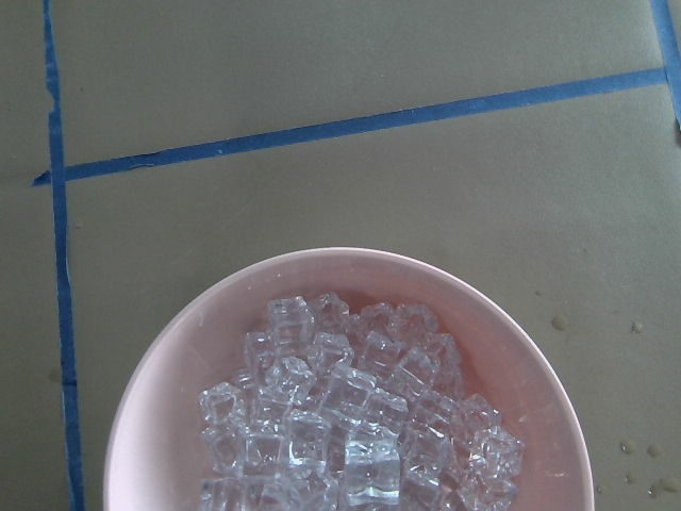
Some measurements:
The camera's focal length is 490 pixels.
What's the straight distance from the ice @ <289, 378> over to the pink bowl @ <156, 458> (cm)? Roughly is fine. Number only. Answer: 8
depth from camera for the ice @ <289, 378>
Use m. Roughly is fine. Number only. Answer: 0.26
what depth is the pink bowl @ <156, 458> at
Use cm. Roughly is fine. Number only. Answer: 24
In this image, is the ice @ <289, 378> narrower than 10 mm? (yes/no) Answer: No.
